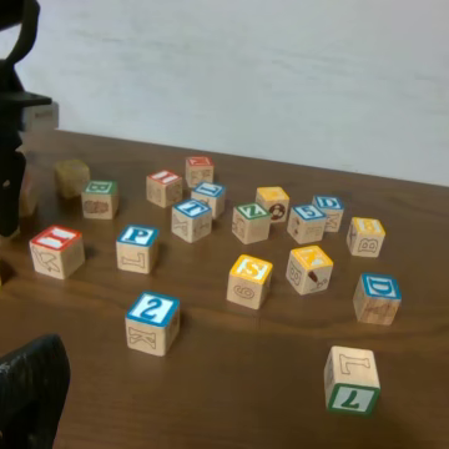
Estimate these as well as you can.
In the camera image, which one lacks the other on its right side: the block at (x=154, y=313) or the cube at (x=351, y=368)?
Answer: The cube.
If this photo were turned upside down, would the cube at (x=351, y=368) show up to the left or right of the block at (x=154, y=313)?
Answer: Left.
